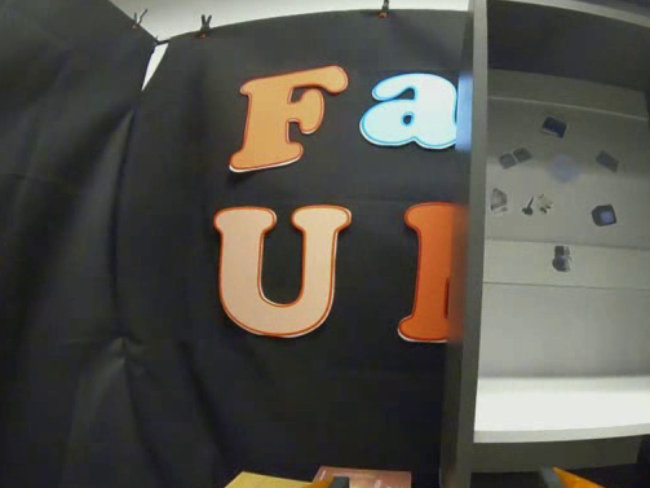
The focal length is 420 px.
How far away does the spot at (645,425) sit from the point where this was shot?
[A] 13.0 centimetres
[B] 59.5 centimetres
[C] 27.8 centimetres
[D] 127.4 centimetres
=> C
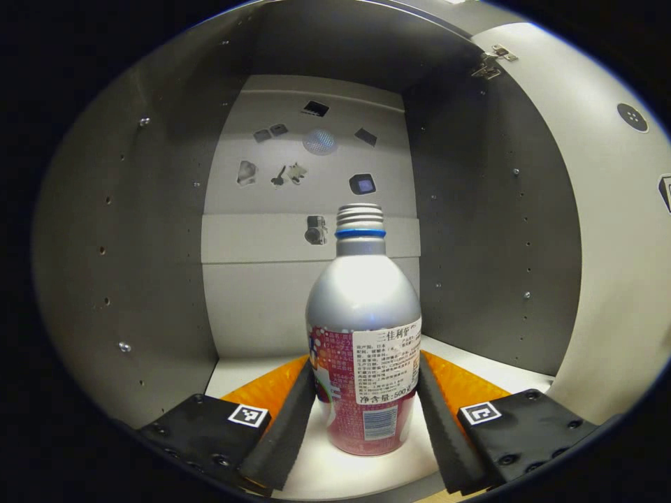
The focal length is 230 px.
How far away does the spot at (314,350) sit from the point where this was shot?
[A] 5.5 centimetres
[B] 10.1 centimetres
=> B
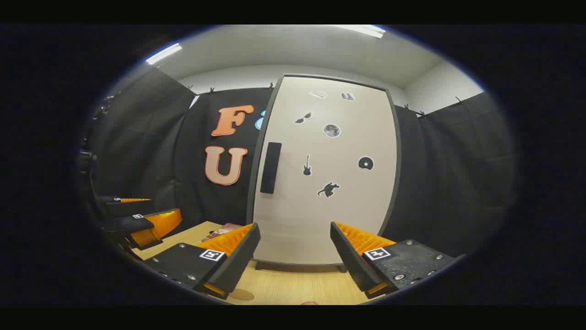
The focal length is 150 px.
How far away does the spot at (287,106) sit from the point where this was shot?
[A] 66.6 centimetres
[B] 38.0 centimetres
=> B
